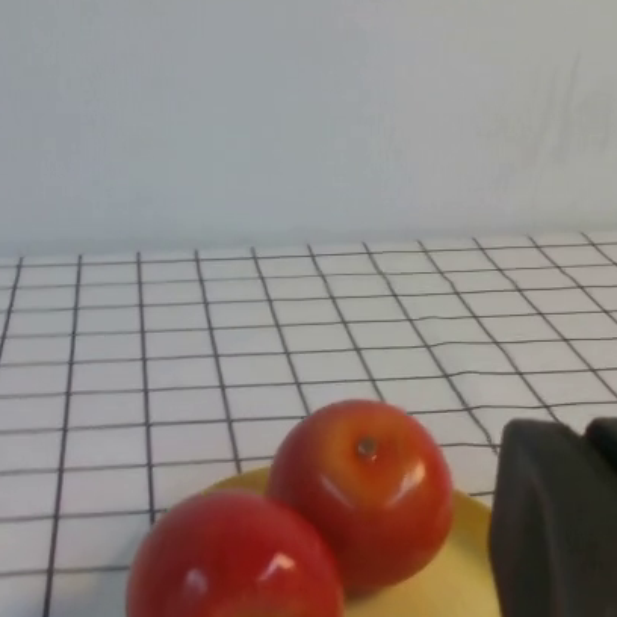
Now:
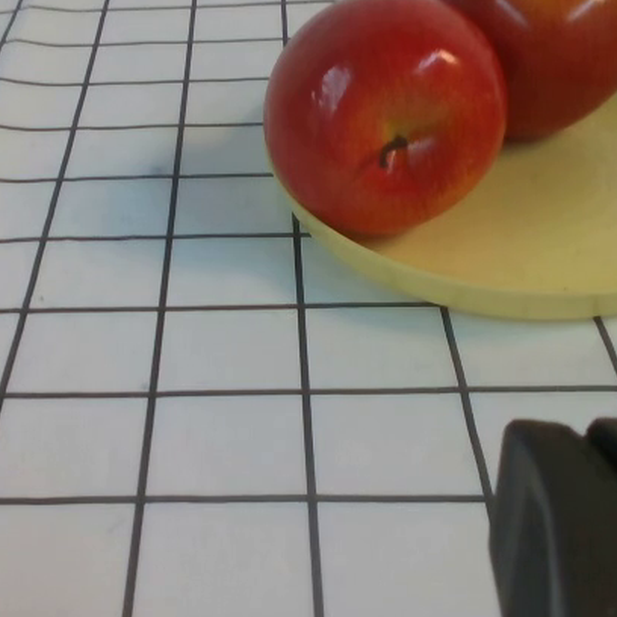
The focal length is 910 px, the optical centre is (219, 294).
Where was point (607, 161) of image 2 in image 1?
[436, 609]
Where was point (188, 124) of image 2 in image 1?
[57, 571]
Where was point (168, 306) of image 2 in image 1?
out of view
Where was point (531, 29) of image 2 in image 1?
[357, 512]
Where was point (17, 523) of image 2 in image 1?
out of view
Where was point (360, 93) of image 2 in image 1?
[212, 598]
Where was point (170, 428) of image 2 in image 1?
out of view
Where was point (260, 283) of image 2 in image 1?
out of view
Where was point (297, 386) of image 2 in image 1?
out of view
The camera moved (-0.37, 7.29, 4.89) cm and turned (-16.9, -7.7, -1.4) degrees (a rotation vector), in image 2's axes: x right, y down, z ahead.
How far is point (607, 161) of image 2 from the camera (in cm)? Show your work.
In image 1: (436, 609)
Lens distortion: small
With the camera's turn undone = (436, 609) rotated by (16.9, 7.7, 1.4) degrees = (550, 342)
Shift in y = 342 − 161 = 181 px
Pixels from centre = 342 − 294 = 48 px
Depth = (focal length × move down − pixels from centre × move ahead) / shift = (910 × 7.29 − 48 × 4.89) / 181 = (6633.9 − 234.72) / 181 = 6399.18 / 181 = 35.4 cm
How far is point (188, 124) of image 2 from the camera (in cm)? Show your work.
In image 1: (57, 571)
Lens distortion: small
With the camera's turn undone = (57, 571) rotated by (16.9, 7.7, 1.4) degrees = (183, 290)
Shift in y = 290 − 124 = 166 px
Pixels from centre = 290 − 294 = -4 px
Depth = (focal length × move down − pixels from centre × move ahead) / shift = (910 × 7.29 − (-4) × 4.89) / 166 = (6633.9 − (-19.56)) / 166 = 6653.46 / 166 = 40.1 cm
